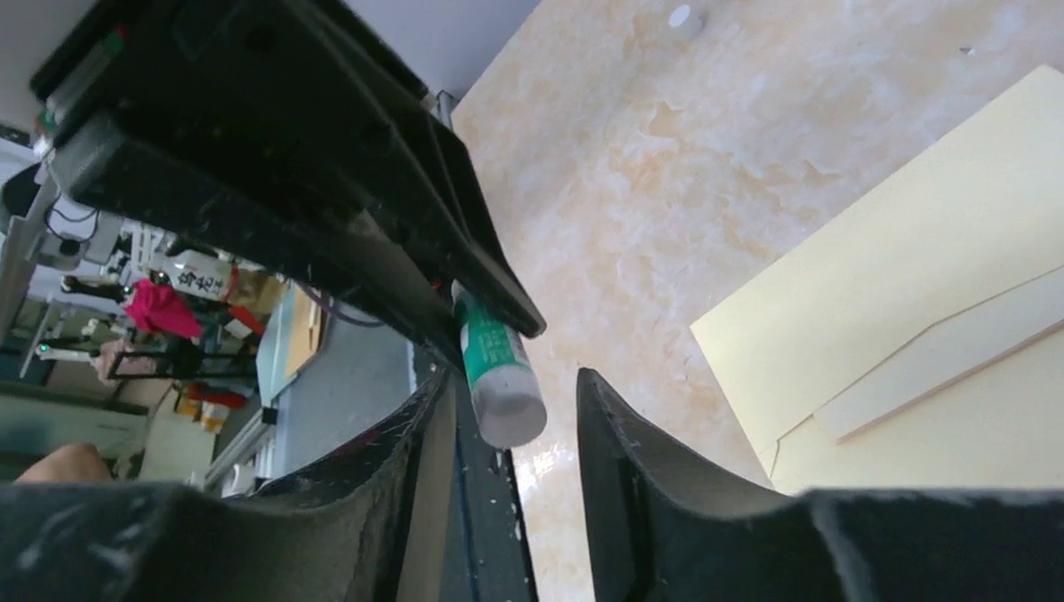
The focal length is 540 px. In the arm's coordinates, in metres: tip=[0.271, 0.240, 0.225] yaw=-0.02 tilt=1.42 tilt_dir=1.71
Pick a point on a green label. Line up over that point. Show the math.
Green label: pixel (493, 348)
Where the gripper would land: (517, 379)
Gap right in the picture: about -0.008 m
Gap up in the picture: about 0.011 m
Picture right, in the arm's axes = (cos(yaw), sin(yaw)) = (cos(-0.02), sin(-0.02)) = (1.000, -0.020)
Picture up, in the arm's axes = (-sin(yaw), cos(yaw)) = (0.020, 1.000)
Move = gap right * picture right + gap up * picture up = -0.008 * (1.000, -0.020) + 0.011 * (0.020, 1.000) = (-0.008, 0.011) m
New position = tip + move = (0.271, 0.240) + (-0.008, 0.011) = (0.263, 0.251) m
Distance to move = sqrt((-0.008)^2 + 0.011^2) = 0.014 m
Already lined up (within 0.02 m)? 0.014 < 0.02, so yes
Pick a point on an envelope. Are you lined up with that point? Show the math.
Envelope: pixel (944, 245)
Where the gripper would land: (517, 379)
Gap right in the picture: about 0.090 m
Gap up in the picture: about 0.100 m
Picture right, in the arm's axes = (cos(yaw), sin(yaw)) = (cos(-0.02), sin(-0.02)) = (1.000, -0.020)
Picture up, in the arm's axes = (-sin(yaw), cos(yaw)) = (0.020, 1.000)
Move = gap right * picture right + gap up * picture up = 0.090 * (1.000, -0.020) + 0.100 * (0.020, 1.000) = (0.092, 0.098) m
New position = tip + move = (0.271, 0.240) + (0.092, 0.098) = (0.363, 0.338) m
Distance to move = sqrt(0.092^2 + 0.098^2) = 0.134 m
Lined up (within 0.02 m)? 0.134 >= 0.02, so no
